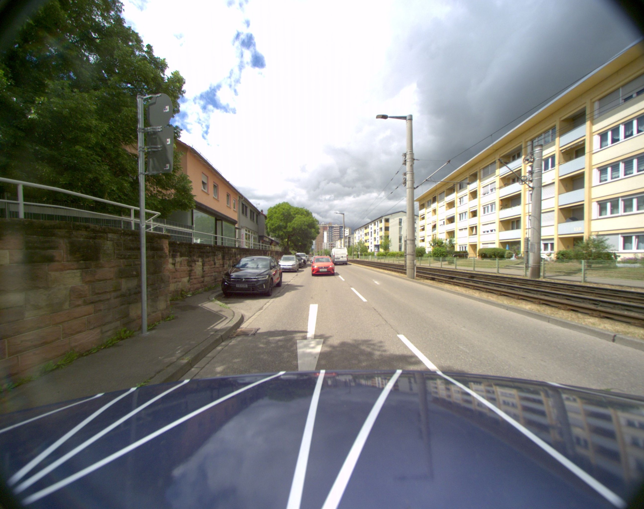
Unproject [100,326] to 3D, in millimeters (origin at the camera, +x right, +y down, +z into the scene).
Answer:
(-3364, 1046, 3414)

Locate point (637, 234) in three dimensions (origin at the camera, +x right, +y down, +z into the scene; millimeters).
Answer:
(21320, -1535, 15358)

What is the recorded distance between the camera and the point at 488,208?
30.9 m

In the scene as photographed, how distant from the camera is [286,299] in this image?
8829 millimetres

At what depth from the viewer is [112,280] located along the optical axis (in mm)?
3621

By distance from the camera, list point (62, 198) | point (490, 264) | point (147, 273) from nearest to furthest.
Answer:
point (147, 273), point (62, 198), point (490, 264)

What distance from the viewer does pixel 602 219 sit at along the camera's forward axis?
17.2 meters

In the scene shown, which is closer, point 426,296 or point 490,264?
point 426,296

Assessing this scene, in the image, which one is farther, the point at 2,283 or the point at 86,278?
the point at 86,278

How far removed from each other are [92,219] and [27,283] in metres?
6.93

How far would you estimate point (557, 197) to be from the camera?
67.7 ft

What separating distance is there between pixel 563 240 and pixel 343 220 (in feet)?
99.3

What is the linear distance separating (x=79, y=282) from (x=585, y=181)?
1159 inches

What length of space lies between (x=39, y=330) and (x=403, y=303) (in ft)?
25.3

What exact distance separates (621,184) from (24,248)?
28.5 m

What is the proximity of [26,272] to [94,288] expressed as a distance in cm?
81

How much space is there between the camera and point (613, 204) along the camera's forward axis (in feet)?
55.7

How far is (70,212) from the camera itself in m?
7.25

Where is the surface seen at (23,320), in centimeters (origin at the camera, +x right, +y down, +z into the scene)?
(-335, 71, 253)

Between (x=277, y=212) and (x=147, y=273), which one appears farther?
(x=277, y=212)

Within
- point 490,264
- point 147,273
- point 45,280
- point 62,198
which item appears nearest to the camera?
point 45,280

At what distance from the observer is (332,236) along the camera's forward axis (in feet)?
250

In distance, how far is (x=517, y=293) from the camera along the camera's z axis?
9.75 meters
